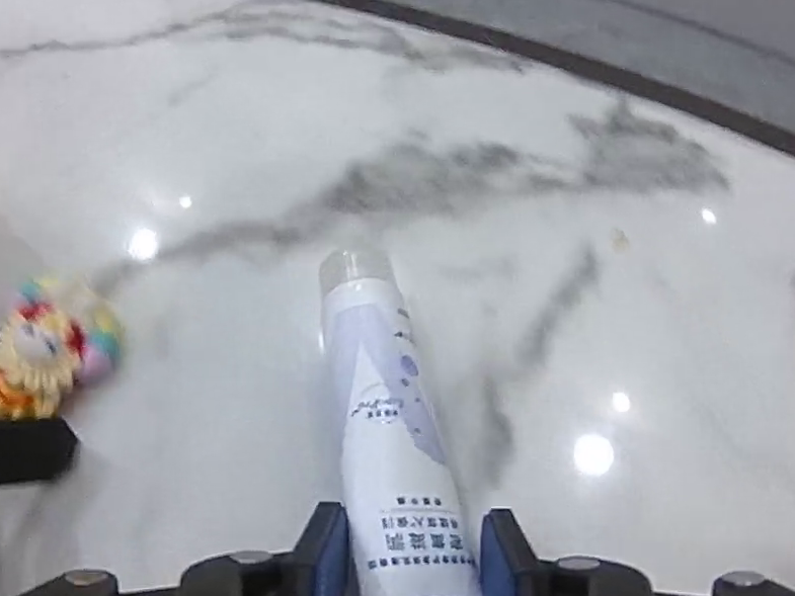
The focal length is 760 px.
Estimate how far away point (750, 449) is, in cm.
18.1
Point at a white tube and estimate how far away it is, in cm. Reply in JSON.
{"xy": [416, 545], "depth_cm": 13.0}
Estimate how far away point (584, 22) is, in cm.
103.9
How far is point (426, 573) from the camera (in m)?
0.127
